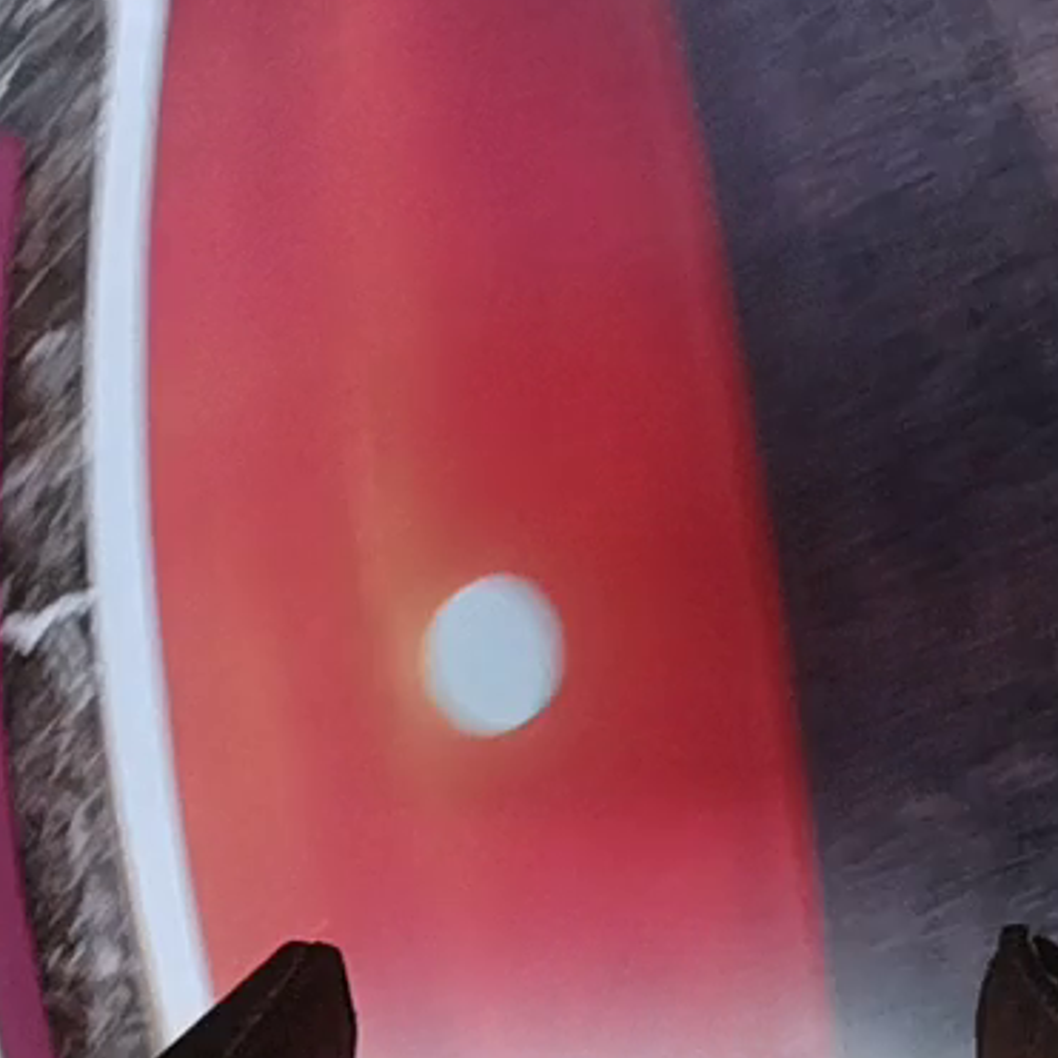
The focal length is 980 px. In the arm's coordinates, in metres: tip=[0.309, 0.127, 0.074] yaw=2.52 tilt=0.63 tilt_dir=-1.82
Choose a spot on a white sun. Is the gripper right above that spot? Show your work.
White sun: at (491, 651)
Going straight down, the gripper lands at: (762, 870)
Gap right in the picture ~ -0.048 m
Gap up in the picture ~ 0.036 m
Picture right, in the arm's axes = (cos(yaw), sin(yaw)) = (cos(2.52), sin(2.52)) = (-0.813, 0.582)
Picture up, in the arm's axes = (-sin(yaw), cos(yaw)) = (-0.582, -0.813)
Move = gap right * picture right + gap up * picture up = -0.048 * (-0.813, 0.582) + 0.036 * (-0.582, -0.813) = (0.018, -0.057) m
Goal = tip + move = (0.309, 0.127) + (0.018, -0.057) = (0.327, 0.070) m
Length of the move = sqrt(0.018**2 + (-0.057)**2) = 0.060 m
Lined up (within 0.02 m)? 0.060 >= 0.02, so no
